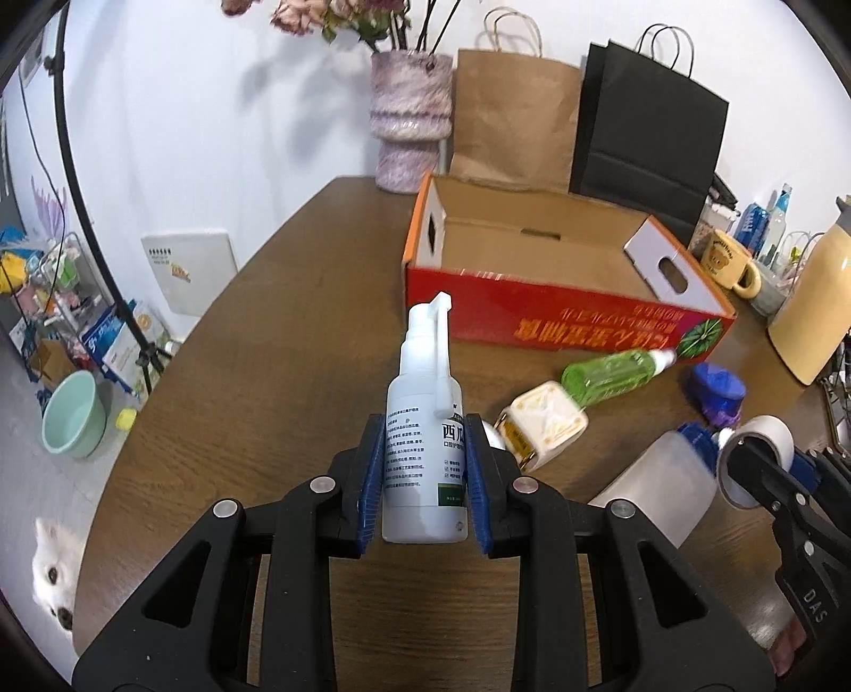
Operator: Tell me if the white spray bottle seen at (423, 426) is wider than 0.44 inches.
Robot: Yes.
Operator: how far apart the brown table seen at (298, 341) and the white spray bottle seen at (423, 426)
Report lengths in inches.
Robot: 7 inches.
